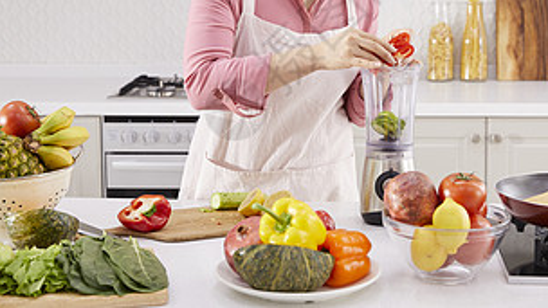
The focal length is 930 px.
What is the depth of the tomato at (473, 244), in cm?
147.2
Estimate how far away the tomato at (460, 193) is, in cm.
150.3
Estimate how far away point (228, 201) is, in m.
1.913
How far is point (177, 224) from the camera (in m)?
1.823
